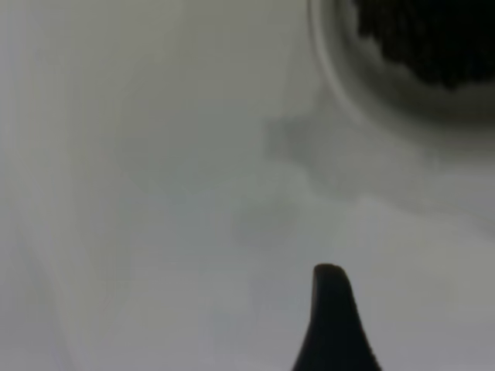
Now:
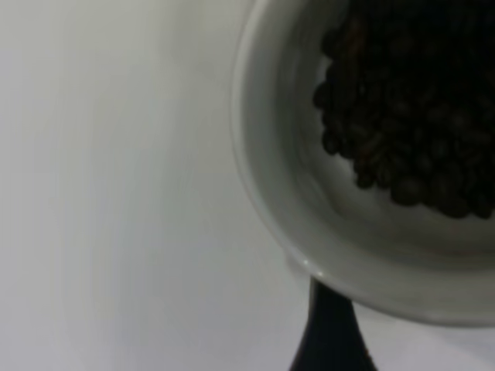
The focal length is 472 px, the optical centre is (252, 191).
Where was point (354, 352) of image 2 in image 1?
on the gripper
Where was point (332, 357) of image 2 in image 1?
on the gripper
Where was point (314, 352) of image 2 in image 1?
on the gripper
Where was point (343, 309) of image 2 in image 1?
on the gripper
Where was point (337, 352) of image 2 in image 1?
on the gripper
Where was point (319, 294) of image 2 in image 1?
on the gripper
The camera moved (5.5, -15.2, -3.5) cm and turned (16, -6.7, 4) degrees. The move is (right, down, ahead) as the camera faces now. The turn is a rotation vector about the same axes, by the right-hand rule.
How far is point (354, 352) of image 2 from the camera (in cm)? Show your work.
Same point in image 1: it moves with the camera, so can't triangulate
Depth ≈ 8.6 cm
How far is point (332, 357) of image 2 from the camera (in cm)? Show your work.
Same point in image 1: it moves with the camera, so can't triangulate
Depth ≈ 8.4 cm
